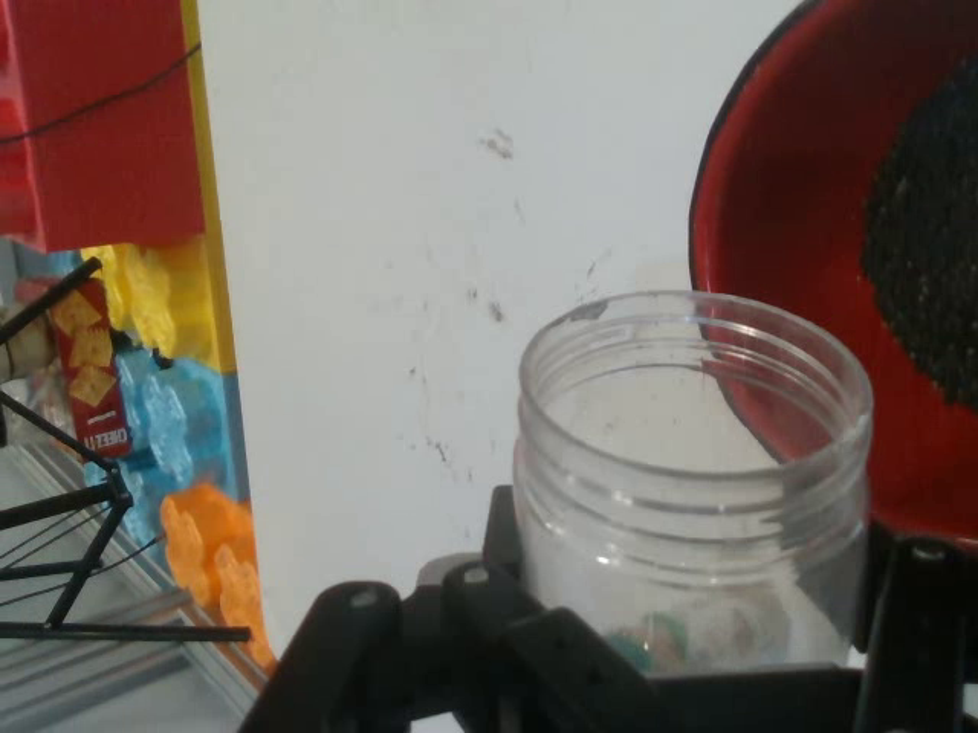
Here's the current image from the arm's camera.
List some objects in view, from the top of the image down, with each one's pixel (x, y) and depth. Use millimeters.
1. red bowl: [790, 159], 274 mm
2. red plastic bin: [123, 170], 822 mm
3. black granular material: [920, 254], 266 mm
4. red cracker box: [80, 322], 1027 mm
5. black metal stand: [112, 492], 1028 mm

